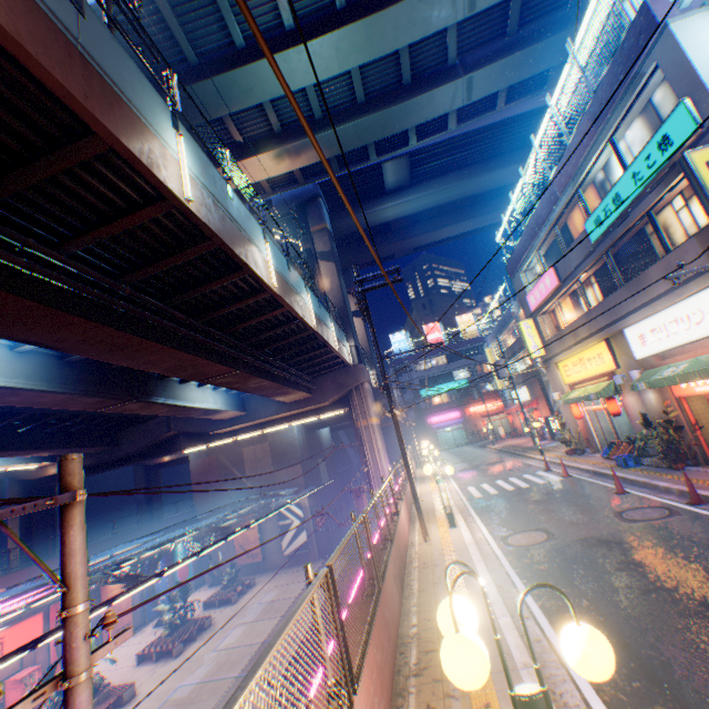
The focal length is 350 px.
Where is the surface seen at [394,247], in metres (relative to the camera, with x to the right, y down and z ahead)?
(4.73, -12.51, 41.50)

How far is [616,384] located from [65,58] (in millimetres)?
19375

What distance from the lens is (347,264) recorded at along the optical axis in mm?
42625

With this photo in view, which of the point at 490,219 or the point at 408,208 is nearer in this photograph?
the point at 408,208

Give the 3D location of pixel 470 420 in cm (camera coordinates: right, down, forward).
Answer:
(1821, 1037, 5575)

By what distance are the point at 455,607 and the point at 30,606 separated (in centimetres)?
1592

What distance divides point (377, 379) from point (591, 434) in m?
23.8

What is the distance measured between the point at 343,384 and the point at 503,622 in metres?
21.1

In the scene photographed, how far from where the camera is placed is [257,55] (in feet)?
59.9

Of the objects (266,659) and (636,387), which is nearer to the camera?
(266,659)

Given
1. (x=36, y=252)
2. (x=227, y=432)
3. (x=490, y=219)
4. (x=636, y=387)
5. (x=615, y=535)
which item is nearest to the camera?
(x=36, y=252)

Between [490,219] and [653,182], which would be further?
[490,219]

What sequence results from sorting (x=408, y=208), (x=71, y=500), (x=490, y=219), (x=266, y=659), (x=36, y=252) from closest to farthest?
(x=266, y=659) → (x=71, y=500) → (x=36, y=252) → (x=408, y=208) → (x=490, y=219)

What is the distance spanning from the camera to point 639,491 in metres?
11.8

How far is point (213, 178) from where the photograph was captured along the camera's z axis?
9.80 m

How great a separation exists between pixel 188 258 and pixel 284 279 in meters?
5.03

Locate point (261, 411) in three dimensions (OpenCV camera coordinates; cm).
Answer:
(-715, 441, 2741)

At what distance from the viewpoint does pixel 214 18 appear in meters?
17.3

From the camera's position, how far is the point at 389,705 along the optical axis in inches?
181

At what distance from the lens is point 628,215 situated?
1209 centimetres

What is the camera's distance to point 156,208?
7.83 m

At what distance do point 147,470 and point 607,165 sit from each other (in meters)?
51.8

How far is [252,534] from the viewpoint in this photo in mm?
34844
